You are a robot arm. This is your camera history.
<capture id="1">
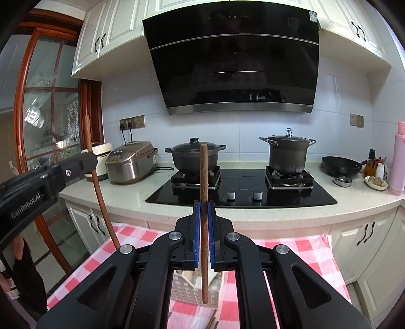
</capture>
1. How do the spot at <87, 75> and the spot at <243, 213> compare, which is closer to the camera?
The spot at <243, 213>
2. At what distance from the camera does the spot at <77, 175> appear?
10.6 cm
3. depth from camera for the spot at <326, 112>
78.2 cm
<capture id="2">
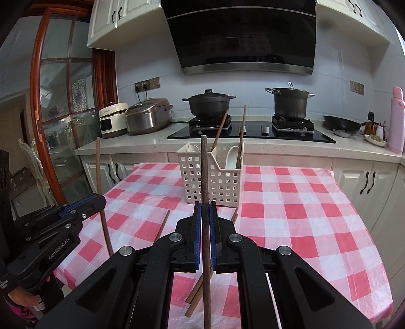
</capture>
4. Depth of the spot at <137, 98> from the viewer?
124.2 cm
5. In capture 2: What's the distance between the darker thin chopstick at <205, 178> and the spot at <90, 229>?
40.2 cm
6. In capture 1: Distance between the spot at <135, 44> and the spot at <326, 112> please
129.3 cm
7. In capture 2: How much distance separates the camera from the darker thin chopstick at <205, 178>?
12.3 cm
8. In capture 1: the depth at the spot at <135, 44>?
61.3 cm
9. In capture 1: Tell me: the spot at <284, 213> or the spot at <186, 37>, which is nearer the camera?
The spot at <284, 213>
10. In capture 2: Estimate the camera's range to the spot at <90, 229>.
32.4 cm
